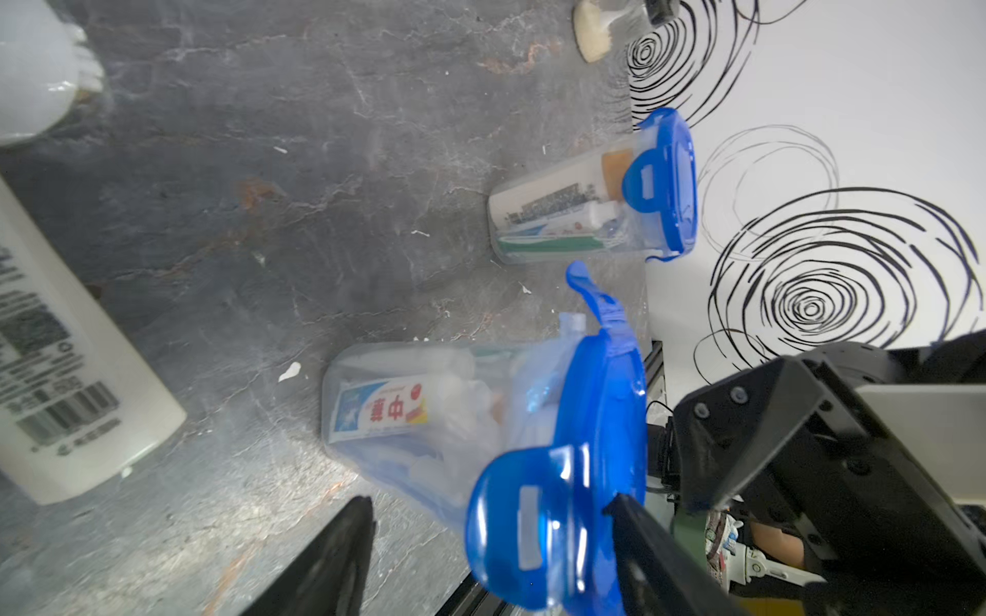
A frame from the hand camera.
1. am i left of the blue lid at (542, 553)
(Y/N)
Y
